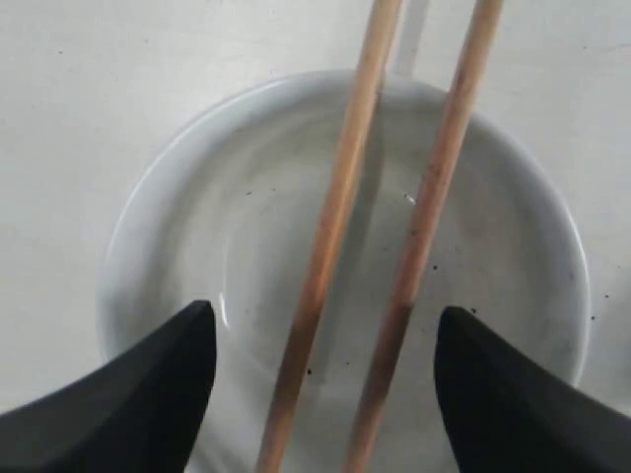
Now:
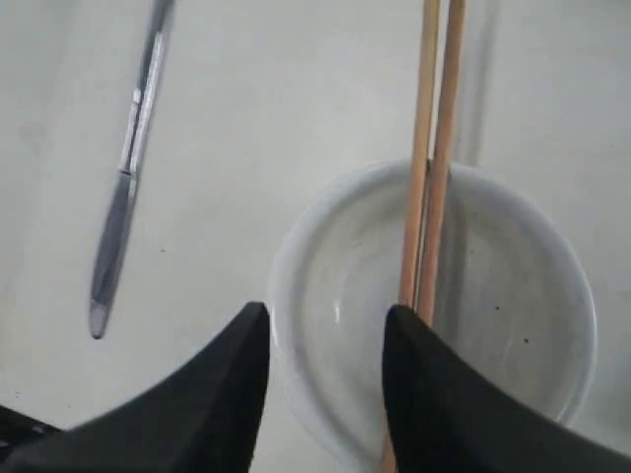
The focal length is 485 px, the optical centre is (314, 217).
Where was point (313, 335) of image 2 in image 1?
hidden
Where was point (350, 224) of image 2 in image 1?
[235, 167]
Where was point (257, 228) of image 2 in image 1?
[90, 166]
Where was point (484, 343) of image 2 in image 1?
[415, 316]
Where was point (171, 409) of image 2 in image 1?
on the gripper
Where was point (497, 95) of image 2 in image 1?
out of view
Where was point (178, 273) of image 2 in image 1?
out of view
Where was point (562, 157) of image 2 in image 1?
[522, 66]
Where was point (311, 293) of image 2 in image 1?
[179, 273]
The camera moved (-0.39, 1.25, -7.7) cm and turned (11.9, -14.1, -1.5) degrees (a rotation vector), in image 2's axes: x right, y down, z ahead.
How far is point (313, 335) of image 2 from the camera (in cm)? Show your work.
In image 1: hidden, so can't triangulate
Depth ≈ 22.5 cm
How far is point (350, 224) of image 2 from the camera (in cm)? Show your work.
In image 1: (235, 167)
Lens distortion: small
Corrected for the turn = (235, 167) rotated by (-11.9, 14.1, 1.5) degrees = (356, 268)
Shift in y = 268 − 224 = 44 px
Pixels from centre = 268 − 217 = 51 px
Depth = (focal length × move down − pixels from centre × move ahead) ÷ shift = (485 × 1.25 − 51 × (-7.7)) ÷ 44 = (606.25 − (-392.7)) ÷ 44 = 998.95 ÷ 44 = 22.7 cm
